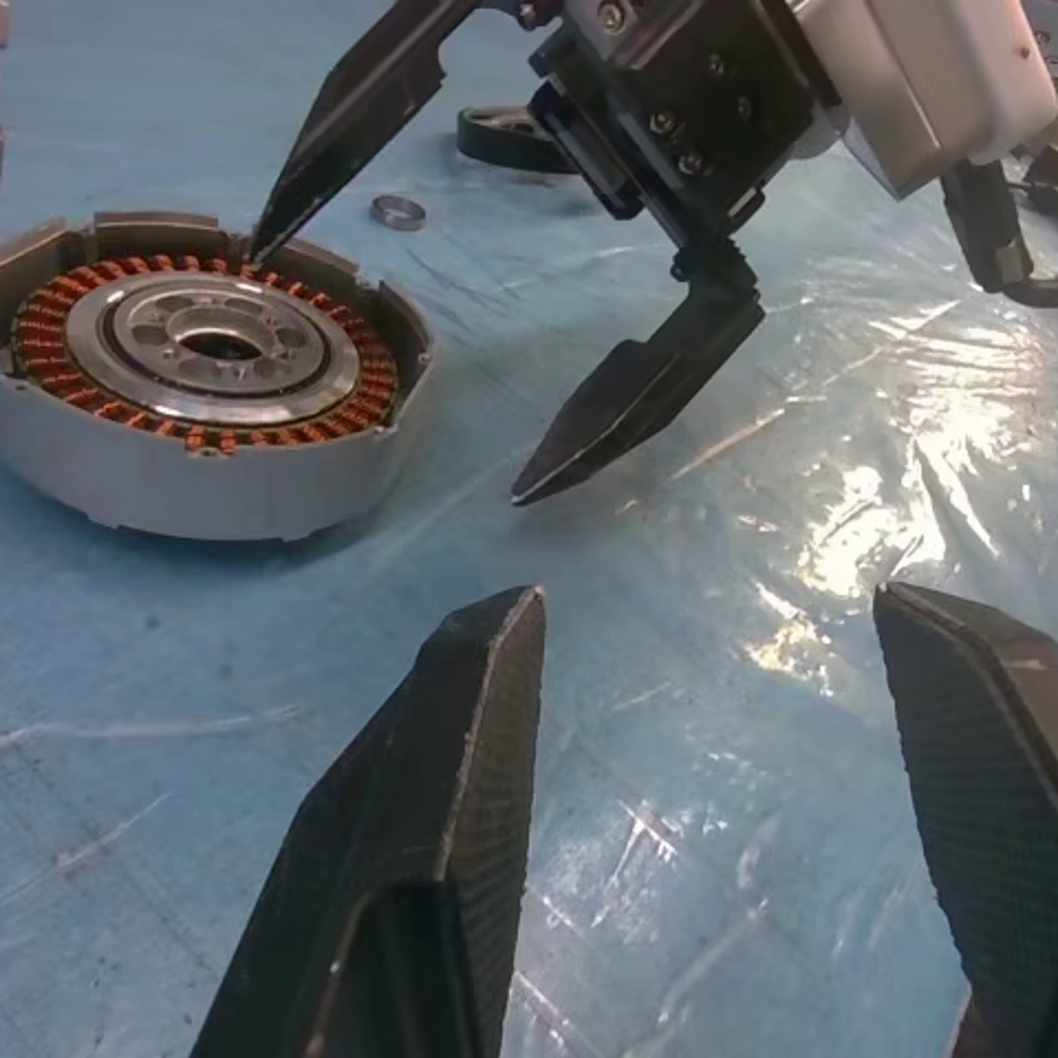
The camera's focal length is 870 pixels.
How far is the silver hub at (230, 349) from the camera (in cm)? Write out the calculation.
True size ≈ 5.8 cm
Edges: (71, 349), (355, 349)
Size in the image = 355 - 71 = 284 px
Depth = focal length * true size / size in the image = 870 * 5.8 / 284 = 17.8 cm
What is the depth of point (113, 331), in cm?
17.2
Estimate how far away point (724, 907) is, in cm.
16.8
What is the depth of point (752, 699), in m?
0.21
